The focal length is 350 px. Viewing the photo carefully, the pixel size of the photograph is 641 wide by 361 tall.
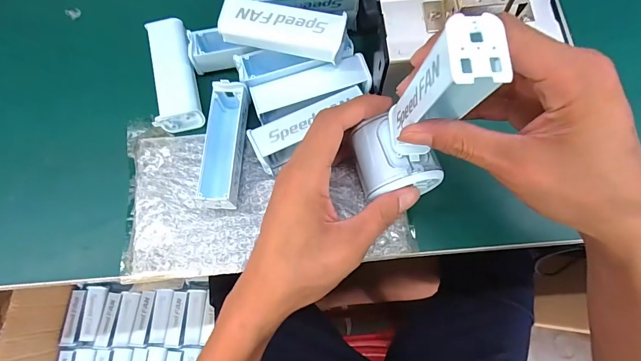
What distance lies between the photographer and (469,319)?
50.2cm

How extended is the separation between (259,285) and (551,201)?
0.175m

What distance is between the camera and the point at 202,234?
285mm

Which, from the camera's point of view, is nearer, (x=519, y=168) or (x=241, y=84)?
(x=519, y=168)

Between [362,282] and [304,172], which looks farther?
[362,282]

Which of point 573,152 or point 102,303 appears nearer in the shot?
point 573,152

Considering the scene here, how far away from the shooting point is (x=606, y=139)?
0.171 m

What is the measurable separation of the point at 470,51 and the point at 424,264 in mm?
570

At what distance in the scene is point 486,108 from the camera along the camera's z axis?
23.3 cm

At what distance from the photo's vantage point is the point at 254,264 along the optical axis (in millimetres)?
238

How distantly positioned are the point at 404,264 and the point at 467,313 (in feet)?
0.613

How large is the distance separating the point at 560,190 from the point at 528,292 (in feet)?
1.341

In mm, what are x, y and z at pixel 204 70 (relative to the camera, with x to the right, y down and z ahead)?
(-105, -100, 322)

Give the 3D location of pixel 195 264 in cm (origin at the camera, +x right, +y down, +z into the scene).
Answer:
(-10.0, 6.7, 28.0)

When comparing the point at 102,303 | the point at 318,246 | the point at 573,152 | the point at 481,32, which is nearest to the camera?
the point at 481,32

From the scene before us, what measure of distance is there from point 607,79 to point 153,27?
33.3 cm

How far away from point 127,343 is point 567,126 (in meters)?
0.776

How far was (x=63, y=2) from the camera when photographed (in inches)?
18.61

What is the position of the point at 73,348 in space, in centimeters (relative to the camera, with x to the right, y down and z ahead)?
(-47.5, 32.2, 67.6)

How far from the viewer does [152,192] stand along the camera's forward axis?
297 millimetres

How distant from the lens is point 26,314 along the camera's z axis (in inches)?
23.60

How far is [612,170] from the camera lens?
17.4cm

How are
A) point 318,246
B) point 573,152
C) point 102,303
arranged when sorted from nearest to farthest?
point 573,152 < point 318,246 < point 102,303
